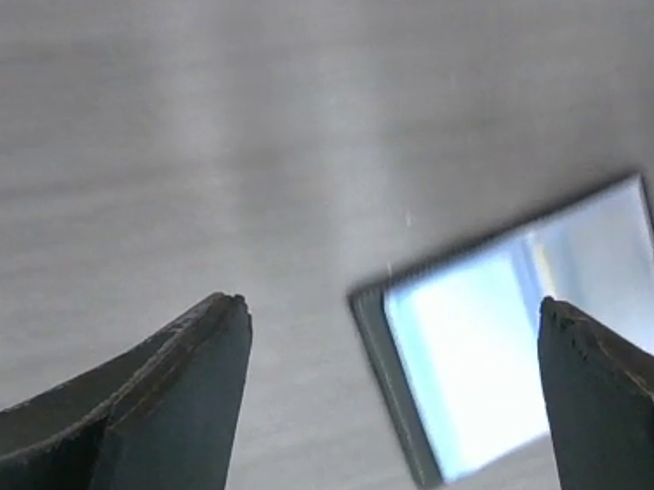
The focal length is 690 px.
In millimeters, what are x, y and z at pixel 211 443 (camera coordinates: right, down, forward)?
(-20, 35, 124)

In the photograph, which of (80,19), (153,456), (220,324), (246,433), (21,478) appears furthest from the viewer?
(246,433)

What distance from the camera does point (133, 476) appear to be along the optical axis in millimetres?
90

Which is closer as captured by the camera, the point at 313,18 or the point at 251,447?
the point at 313,18

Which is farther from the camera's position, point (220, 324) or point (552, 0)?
point (552, 0)

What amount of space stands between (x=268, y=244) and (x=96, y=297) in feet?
0.221

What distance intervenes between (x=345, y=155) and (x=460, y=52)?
0.067 metres

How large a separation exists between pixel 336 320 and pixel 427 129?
0.296 ft

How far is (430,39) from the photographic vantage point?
0.282 m

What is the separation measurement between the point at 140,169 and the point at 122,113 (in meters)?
0.021

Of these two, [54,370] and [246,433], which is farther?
[246,433]

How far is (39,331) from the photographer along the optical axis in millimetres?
265

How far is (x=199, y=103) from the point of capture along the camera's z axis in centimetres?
26.5

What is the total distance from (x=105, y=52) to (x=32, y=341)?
10.9 centimetres

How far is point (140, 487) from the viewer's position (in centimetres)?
9.2

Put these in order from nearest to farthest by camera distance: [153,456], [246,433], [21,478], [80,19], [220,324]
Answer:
[21,478]
[153,456]
[220,324]
[80,19]
[246,433]

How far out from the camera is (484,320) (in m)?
0.302

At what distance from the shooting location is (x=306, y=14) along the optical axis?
26.9 cm

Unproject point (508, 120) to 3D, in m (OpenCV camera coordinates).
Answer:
(0.081, -0.056, 0.297)

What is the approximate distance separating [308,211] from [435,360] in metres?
0.087

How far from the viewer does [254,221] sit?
278mm

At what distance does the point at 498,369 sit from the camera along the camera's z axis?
308 mm

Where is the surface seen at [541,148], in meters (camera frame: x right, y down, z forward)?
(0.098, -0.044, 0.303)
